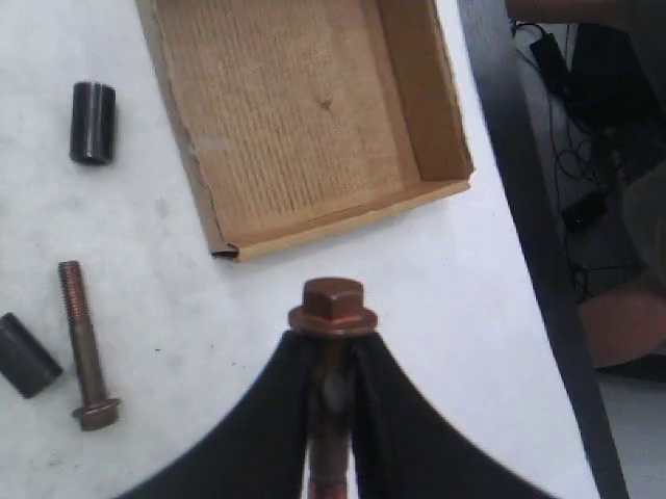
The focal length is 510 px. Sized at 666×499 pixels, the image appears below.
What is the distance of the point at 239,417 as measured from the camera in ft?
0.260

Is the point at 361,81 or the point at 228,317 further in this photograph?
the point at 361,81

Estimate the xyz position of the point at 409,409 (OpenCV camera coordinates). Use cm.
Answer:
(1.2, 2.9, 8.3)

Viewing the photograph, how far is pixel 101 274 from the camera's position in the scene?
0.784 feet

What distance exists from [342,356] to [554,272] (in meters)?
0.322

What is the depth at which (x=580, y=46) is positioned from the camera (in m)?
1.542

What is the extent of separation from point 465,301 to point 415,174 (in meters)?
0.093

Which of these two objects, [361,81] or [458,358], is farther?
[458,358]

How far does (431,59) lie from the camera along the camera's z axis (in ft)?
0.979

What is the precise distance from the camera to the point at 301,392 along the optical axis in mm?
89

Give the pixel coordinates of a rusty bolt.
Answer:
[331,310]

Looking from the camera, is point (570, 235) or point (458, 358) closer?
point (458, 358)

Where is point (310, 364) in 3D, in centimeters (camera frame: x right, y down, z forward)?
(-0.5, 2.8, 10.5)

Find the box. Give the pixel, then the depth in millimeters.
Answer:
(223, 241), 231 millimeters

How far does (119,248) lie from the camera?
24.3 cm

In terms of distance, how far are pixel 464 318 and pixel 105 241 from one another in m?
0.225

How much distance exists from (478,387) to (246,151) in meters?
0.217

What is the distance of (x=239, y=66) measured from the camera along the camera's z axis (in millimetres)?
275

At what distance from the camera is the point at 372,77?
0.316 meters
